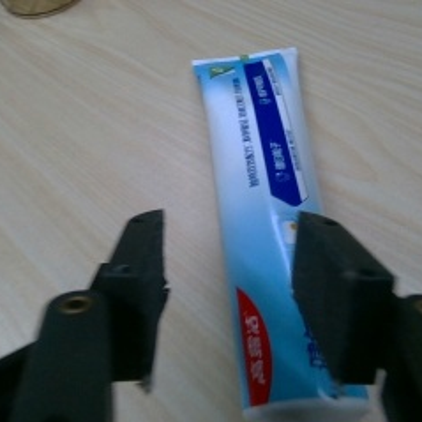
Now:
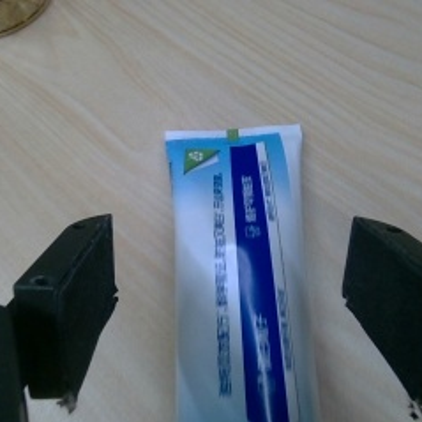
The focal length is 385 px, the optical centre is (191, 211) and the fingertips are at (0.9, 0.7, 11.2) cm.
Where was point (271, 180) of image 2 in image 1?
[278, 85]
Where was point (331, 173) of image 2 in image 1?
[322, 79]
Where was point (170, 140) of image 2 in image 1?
[196, 65]
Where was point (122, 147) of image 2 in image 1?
[158, 76]
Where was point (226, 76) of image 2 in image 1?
[235, 24]
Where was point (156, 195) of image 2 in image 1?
[188, 104]
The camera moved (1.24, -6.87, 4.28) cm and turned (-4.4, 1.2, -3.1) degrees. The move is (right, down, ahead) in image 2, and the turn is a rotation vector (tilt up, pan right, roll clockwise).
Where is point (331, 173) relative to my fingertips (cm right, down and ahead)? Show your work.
Same point in image 1: (322, 79)
Lens distortion: small
With the camera's turn undone = (322, 79) rotated by (4.4, -1.2, 3.1) degrees = (325, 53)
Parallax in y = 53 - 173 = -120 px
Pixels from centre = 53 - 211 = -158 px
Depth = (focal length * move down - pixels from centre * move ahead) / parallax = (385 * (-6.87) - (-158) * 4.28) / (-120) = (-2644.95 - (-676.24)) / (-120) = -1968.71 / (-120) = 16.4 cm
Right of the camera = (x - centre x) * depth / focal length = (331 - 191) * 16.4 / 385 = 6.0 cm
Down from the camera = (y - centre y) * depth / focal length = (173 - 211) * 16.4 / 385 = -1.6 cm
From the fingertips = (right, down, depth) - fingertips = (6.0, -1.6, 16.4) - (0.9, 0.7, 11.2) = (5.1, -2.3, 5.2) cm
Would the fingertips close on that exact spot? no
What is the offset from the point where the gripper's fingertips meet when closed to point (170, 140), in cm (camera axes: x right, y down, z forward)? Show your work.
Same point in image 1: (196, 65)
Lens distortion: small
With the camera's turn undone = (196, 65) rotated by (4.4, -1.2, 3.1) degrees = (197, 30)
Parallax in y = 30 - 140 = -110 px
Pixels from centre = 30 - 211 = -181 px
Depth = (focal length * move down - pixels from centre * move ahead) / parallax = (385 * (-6.87) - (-181) * 4.28) / (-110) = (-2644.95 - (-774.68)) / (-110) = -1870.27 / (-110) = 17.0 cm
Right of the camera = (x - centre x) * depth / focal length = (170 - 191) * 17.0 / 385 = -0.9 cm
Down from the camera = (y - centre y) * depth / focal length = (140 - 211) * 17.0 / 385 = -3.1 cm
From the fingertips = (right, down, depth) - fingertips = (-0.9, -3.1, 17.0) - (0.9, 0.7, 11.2) = (-1.8, -3.8, 5.8) cm
Would the fingertips close on that exact spot? no
